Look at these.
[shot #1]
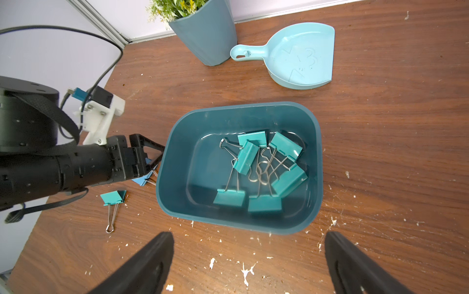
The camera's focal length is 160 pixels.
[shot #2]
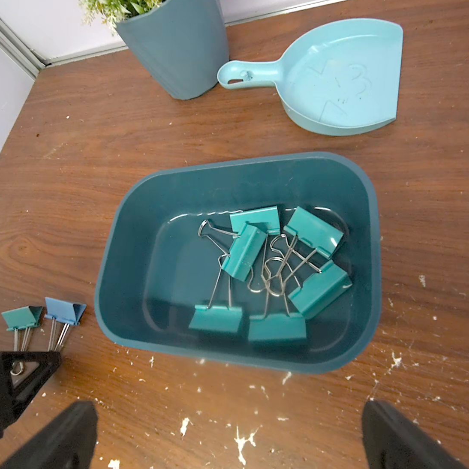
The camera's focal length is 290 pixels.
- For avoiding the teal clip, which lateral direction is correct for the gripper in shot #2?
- Left.
